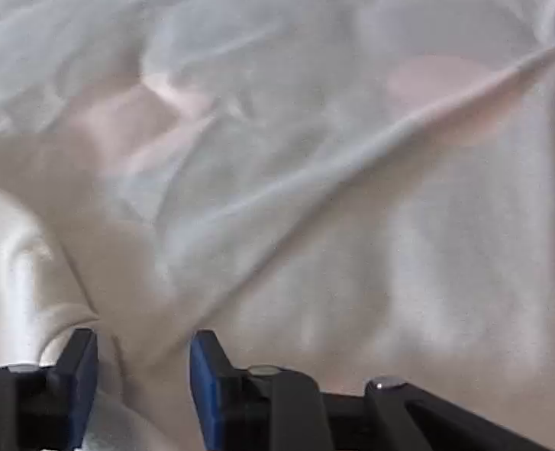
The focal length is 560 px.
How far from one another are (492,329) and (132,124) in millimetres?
176

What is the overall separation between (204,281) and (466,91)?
0.152 m

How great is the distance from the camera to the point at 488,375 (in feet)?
0.587

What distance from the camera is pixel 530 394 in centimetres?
17.4

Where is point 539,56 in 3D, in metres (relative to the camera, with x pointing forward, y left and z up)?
(0.271, -0.142, 0.084)

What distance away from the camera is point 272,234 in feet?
0.691

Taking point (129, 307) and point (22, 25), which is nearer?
point (129, 307)

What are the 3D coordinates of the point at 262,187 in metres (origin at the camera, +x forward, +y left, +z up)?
(0.227, 0.006, 0.015)

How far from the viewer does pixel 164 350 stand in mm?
182

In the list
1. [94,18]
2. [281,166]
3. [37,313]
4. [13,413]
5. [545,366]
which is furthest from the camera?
[94,18]

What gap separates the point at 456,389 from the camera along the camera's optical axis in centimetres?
17.6

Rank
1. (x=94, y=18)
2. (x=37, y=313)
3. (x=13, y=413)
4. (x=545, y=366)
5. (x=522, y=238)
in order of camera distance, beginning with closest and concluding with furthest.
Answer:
(x=13, y=413) < (x=37, y=313) < (x=545, y=366) < (x=522, y=238) < (x=94, y=18)

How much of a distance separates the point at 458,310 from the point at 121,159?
5.91 inches

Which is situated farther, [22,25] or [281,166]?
[22,25]

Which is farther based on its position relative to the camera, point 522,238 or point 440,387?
point 522,238

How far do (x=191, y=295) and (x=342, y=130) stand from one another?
0.333 feet

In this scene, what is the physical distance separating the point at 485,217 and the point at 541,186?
3.3 centimetres

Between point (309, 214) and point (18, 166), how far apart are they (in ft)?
0.425

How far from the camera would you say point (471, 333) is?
0.188 metres

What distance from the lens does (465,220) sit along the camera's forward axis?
0.710 ft

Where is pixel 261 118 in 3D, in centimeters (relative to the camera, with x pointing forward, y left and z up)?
(25.4, 0.7, 4.7)

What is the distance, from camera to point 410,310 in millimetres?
194

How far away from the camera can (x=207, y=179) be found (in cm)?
23.0
